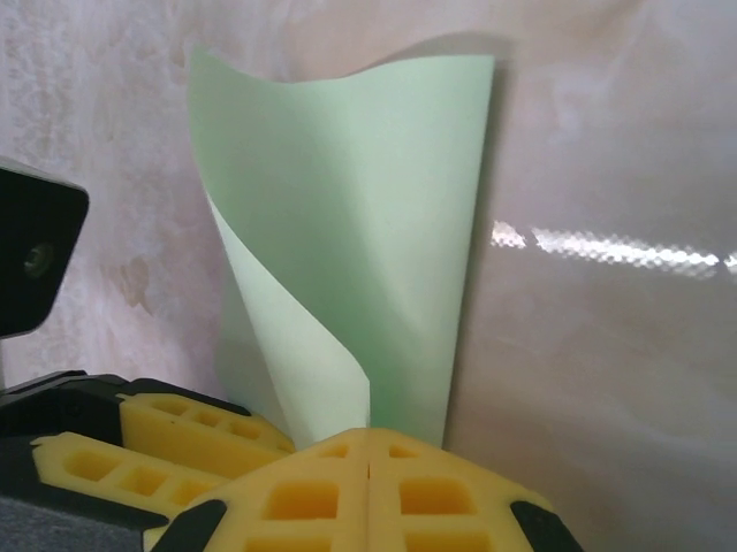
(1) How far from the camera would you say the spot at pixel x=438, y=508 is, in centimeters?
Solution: About 7.2 cm.
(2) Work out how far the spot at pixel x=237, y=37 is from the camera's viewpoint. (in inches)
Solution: About 5.5 in.
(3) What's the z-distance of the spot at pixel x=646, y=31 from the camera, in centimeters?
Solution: About 6.6 cm.
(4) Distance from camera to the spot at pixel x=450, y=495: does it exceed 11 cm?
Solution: No.
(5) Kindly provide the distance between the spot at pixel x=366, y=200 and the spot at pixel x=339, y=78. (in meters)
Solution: About 0.032 m.
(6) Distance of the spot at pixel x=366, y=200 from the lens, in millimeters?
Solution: About 101 mm.
